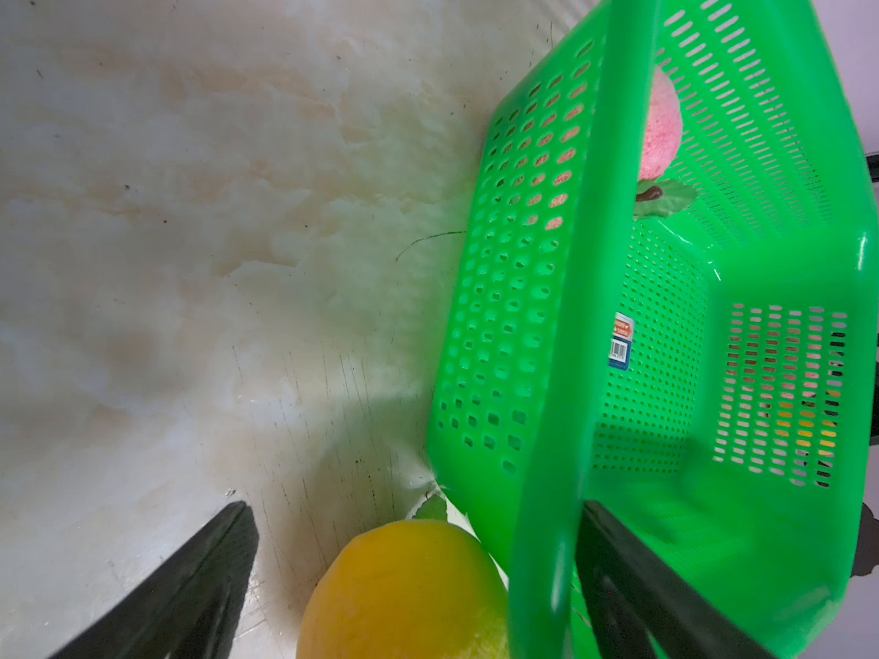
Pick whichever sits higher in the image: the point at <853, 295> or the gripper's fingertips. The point at <853, 295>.
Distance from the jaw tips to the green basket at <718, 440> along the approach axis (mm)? ~182 millimetres.
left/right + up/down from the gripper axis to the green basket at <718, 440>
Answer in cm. Right by 28 centimetres, then down by 15 centimetres.
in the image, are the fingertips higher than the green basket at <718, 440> No.
